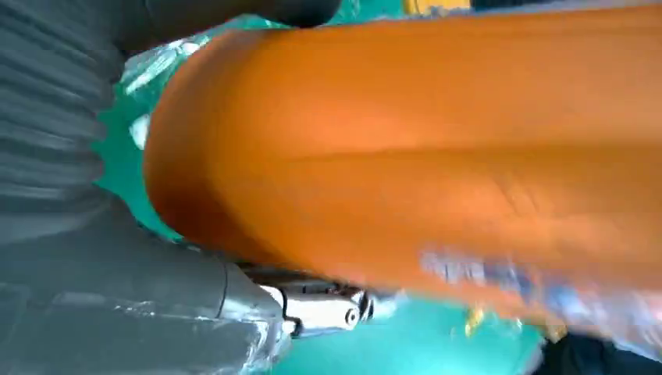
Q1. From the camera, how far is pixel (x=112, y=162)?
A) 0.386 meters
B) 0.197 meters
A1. B

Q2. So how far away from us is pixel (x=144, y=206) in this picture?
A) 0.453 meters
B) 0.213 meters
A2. B

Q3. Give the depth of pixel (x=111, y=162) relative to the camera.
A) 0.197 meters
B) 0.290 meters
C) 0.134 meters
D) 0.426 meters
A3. A

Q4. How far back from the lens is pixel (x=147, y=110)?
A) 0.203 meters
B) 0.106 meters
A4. A

